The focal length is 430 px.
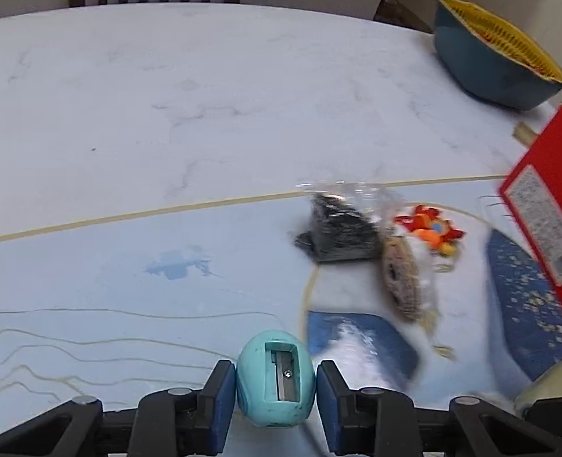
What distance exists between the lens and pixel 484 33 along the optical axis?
529 millimetres

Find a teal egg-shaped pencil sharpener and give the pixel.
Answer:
[276,387]

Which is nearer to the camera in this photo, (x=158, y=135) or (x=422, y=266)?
(x=422, y=266)

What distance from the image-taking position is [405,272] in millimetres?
228

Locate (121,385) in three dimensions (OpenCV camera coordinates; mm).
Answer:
(-76, 73, 187)

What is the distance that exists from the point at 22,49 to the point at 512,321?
18.71 inches

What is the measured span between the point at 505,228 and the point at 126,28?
0.400 m

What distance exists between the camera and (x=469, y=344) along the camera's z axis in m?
0.252

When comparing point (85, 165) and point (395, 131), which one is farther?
point (395, 131)

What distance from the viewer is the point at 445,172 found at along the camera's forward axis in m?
0.357

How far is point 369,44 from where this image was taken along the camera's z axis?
482mm

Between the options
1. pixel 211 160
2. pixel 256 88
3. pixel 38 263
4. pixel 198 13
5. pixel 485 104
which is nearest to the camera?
pixel 38 263

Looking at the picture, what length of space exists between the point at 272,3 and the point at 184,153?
3.418 feet

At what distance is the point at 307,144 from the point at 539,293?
0.716ft

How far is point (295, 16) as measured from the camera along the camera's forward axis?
1.583 ft

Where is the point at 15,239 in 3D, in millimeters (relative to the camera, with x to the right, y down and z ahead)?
(-153, 3, 219)

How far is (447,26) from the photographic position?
45.7cm

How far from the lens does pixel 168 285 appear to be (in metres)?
0.227
